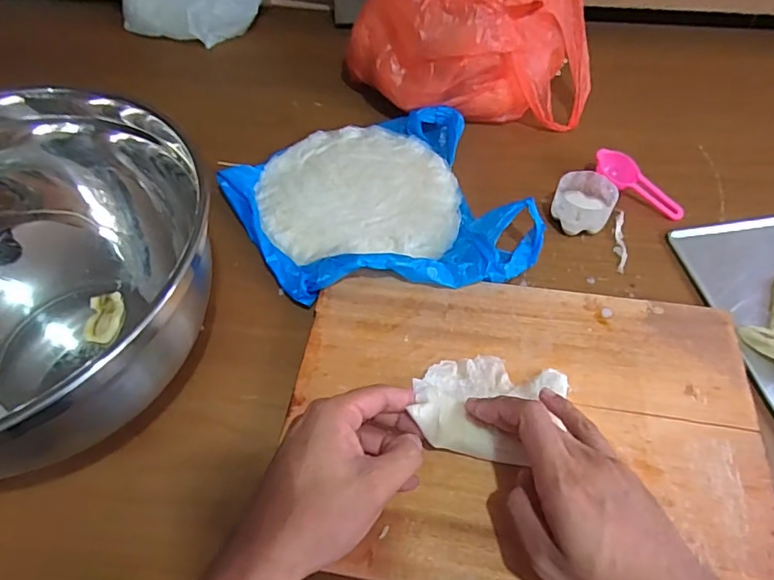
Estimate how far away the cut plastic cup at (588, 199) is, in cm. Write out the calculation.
Edge pixels: (551, 202), (617, 202)
Actual size ≈ 6.6 cm
Size in pixels = 617 - 551 = 66 px
Focal length ≈ 520 px
Distance = focal length × actual size / size in pixels = 520 × 6.6 / 66 = 52.0 cm
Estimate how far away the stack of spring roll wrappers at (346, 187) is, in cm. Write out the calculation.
Edge pixels: (255, 197), (459, 187)
Actual size ≈ 22.0 cm
Size in pixels = √((459 - 255)² + (197 - 187)²) = 204 px
Distance = focal length × actual size / size in pixels = 520 × 22.0 / 204 = 56.1 cm
